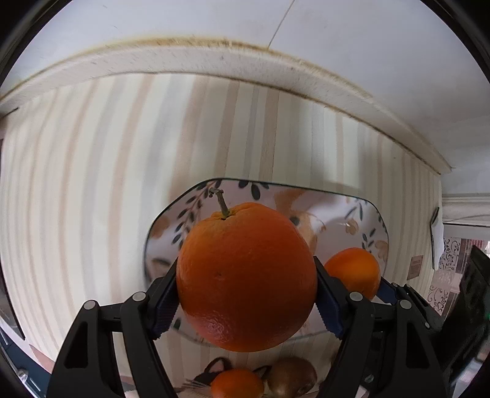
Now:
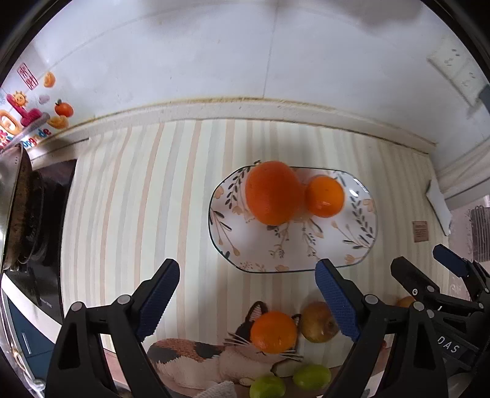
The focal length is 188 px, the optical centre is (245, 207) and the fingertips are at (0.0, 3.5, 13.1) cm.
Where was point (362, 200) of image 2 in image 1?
[375, 240]
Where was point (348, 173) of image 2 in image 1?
[370, 202]
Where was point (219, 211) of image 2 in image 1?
[163, 256]
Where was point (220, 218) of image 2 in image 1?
[167, 266]
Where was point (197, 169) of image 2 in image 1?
[131, 169]
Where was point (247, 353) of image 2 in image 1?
[208, 393]
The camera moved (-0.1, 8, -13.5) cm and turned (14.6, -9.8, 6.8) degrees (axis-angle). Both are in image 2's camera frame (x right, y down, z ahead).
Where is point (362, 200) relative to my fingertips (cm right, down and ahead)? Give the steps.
Same point in image 1: (375, 240)
Lens distortion: too large to triangulate
Depth by eye ≈ 28.8 cm
Right of the camera ≈ 20.6 cm
Down from the camera ≈ -1.4 cm
Offset = (right, down, depth) - fingertips = (20.6, -1.4, 28.8) - (0.0, 3.5, 13.1) = (20.6, -4.9, 15.7) cm
Between the fingers? no
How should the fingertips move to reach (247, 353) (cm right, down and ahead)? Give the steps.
Same point in image 1: (208, 393)
Lens distortion: too large to triangulate
Depth by eye ≈ 23.3 cm
Right of the camera ≈ 0.2 cm
Down from the camera ≈ 23.0 cm
Offset = (right, down, depth) - fingertips = (0.2, 23.0, 23.3) - (0.0, 3.5, 13.1) = (0.2, 19.5, 10.2) cm
Between the fingers? no
